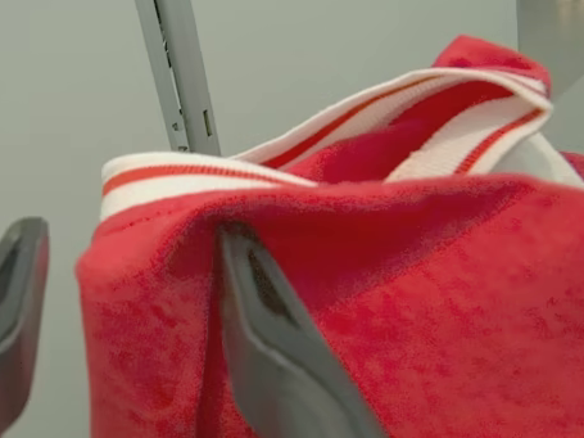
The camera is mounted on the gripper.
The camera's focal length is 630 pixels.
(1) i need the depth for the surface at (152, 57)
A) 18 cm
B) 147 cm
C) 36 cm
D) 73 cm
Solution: D
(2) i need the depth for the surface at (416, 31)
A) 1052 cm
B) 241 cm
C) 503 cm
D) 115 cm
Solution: D
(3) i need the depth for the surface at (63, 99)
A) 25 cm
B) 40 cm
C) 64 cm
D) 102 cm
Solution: C
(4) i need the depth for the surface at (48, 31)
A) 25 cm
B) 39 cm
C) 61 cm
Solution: C
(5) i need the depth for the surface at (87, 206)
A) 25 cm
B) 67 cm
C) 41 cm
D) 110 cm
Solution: B
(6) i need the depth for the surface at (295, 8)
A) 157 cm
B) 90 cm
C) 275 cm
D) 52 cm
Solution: B
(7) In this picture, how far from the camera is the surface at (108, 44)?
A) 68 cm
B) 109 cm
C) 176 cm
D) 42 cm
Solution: A
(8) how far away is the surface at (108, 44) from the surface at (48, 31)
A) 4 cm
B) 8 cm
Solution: B
